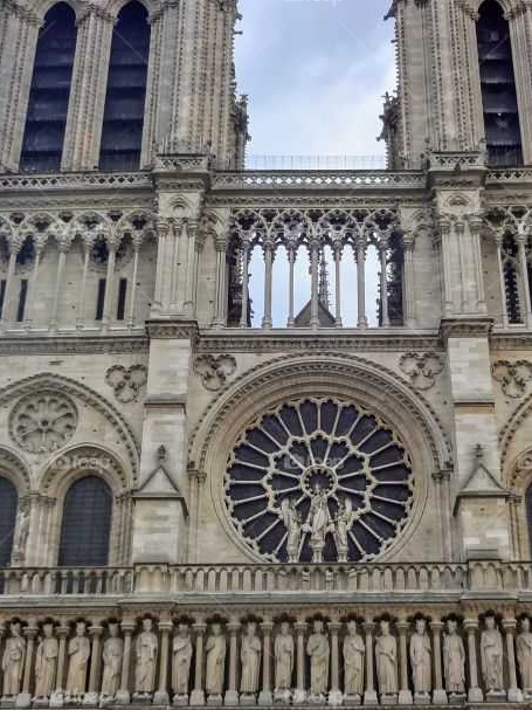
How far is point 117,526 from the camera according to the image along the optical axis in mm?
20060

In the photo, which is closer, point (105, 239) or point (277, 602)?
point (277, 602)

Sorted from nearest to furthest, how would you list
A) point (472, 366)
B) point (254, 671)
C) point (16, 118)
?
point (254, 671), point (472, 366), point (16, 118)

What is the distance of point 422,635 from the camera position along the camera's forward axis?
17.3m

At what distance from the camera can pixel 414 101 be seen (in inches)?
977

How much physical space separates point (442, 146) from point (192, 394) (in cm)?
772

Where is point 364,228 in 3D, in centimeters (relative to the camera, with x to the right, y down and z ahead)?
(209, -268, 2274)

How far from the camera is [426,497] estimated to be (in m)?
20.1

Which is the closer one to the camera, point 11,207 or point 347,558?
point 347,558

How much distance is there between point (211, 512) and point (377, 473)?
11.0 feet

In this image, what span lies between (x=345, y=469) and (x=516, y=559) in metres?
3.84

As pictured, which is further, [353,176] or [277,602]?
[353,176]

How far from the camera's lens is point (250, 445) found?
21.0 metres

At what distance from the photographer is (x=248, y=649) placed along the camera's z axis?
17.3 meters

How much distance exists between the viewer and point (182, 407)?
20098 millimetres

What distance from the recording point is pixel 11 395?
838 inches

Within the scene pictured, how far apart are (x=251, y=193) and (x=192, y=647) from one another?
1001 cm

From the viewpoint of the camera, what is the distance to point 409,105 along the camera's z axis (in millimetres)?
24766

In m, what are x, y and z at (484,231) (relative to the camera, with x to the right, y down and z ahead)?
(4.65, -2.63, 22.70)

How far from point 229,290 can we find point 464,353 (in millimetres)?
5253

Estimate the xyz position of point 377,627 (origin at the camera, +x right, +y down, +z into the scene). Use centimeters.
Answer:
(184, 451, 1748)

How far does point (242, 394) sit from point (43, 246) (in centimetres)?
556

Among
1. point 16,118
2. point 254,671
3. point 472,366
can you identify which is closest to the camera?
point 254,671
